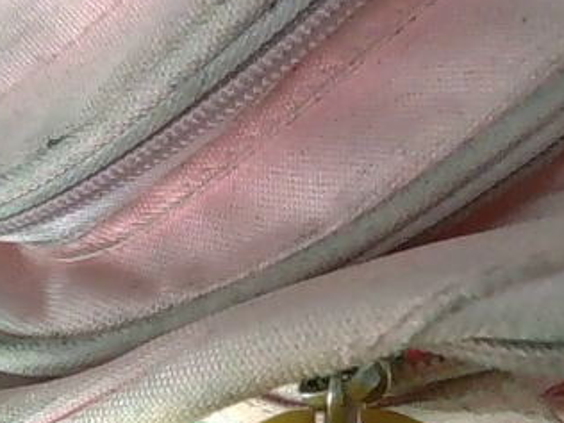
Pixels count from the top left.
Question: Depth of the spot at (65,359) from the viewer?
Answer: The camera is 10.7 centimeters from the spot at (65,359).

Question: Guess how far the spot at (147,243) is from the lens.
Answer: Estimated at 10.8 centimeters.

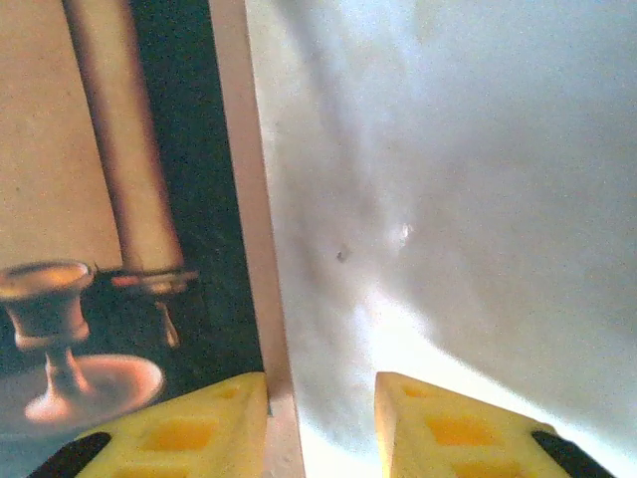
Question: Depth of the spot at (514,83) from the viewer?
Answer: The camera is 6.9 centimeters from the spot at (514,83).

Question: Guess how far the spot at (14,238) is from the lens.
Answer: Estimated at 8.1 centimeters.

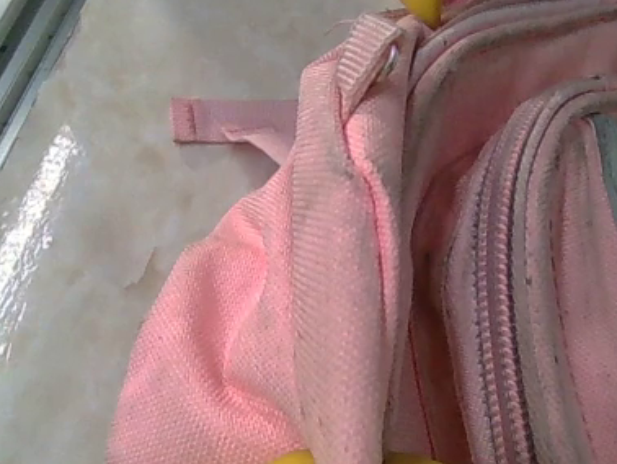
Question: Depth of the spot at (39,358) from the viewer?
Answer: The camera is 28.5 centimeters from the spot at (39,358).

Question: Guess how far the spot at (43,28) is from the lens.
Answer: Estimated at 34.8 centimeters.

